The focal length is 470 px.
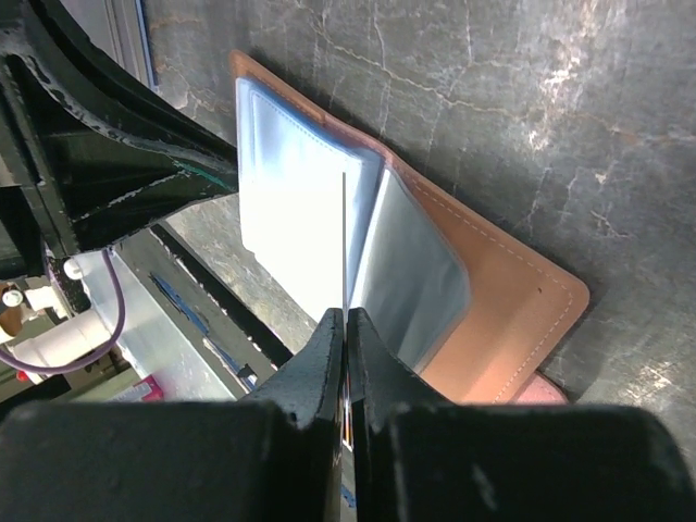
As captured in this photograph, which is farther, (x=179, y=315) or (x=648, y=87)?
(x=179, y=315)

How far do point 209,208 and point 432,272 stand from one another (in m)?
0.178

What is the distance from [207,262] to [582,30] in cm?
28.6

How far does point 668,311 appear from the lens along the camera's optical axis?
0.357ft

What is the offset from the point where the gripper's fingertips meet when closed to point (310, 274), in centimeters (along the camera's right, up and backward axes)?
(-1.6, 1.2, -5.3)

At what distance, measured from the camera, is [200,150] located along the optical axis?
195 mm

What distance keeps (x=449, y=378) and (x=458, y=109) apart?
96 mm

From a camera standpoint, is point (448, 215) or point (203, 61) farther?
point (203, 61)

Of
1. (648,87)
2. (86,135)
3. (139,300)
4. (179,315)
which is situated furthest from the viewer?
(139,300)

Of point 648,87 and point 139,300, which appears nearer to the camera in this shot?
point 648,87

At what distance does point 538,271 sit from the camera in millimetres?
130

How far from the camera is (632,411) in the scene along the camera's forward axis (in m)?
0.034

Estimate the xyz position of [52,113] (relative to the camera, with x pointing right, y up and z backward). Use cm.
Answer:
(-9.4, 4.7, -14.9)

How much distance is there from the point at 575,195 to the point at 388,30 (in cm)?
6.9

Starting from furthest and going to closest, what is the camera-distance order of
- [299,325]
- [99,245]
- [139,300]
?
[139,300], [299,325], [99,245]

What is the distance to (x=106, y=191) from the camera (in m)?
0.187

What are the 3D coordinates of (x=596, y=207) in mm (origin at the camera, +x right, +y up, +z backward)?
(59, 13, -111)

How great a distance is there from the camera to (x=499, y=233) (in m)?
0.135

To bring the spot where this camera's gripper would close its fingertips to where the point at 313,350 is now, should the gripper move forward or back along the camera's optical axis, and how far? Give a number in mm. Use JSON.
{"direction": "back", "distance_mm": 45}

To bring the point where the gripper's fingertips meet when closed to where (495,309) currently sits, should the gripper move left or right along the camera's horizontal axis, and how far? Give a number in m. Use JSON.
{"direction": "right", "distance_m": 0.046}

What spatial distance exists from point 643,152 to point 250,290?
0.239 m

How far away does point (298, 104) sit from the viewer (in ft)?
0.566

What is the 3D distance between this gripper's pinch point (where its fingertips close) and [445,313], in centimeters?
3.6

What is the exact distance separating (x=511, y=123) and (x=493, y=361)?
0.078 meters

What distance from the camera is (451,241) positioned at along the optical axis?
149 mm

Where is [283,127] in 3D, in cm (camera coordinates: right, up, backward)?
(-2.4, 4.9, -17.4)

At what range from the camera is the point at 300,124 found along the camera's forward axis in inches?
6.62
